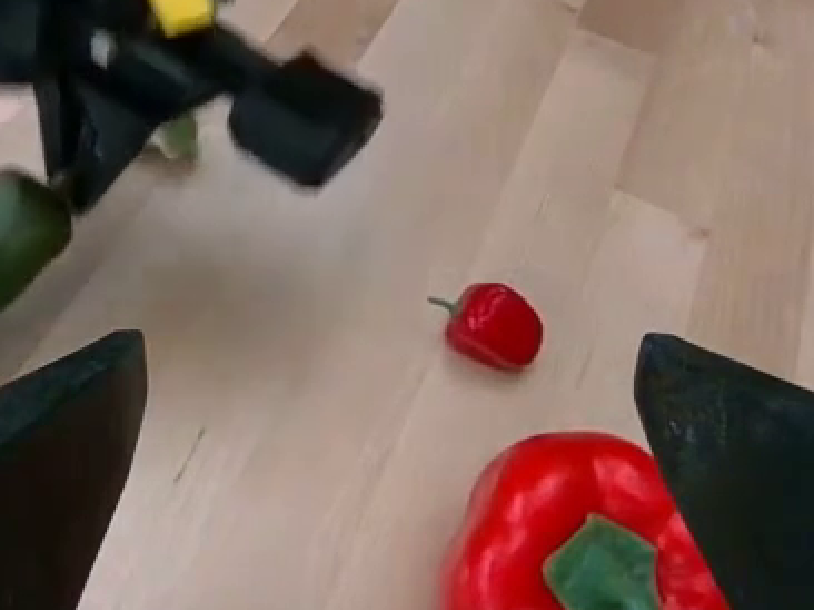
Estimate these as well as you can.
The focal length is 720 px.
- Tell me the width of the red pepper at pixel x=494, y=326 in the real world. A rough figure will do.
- 35 mm
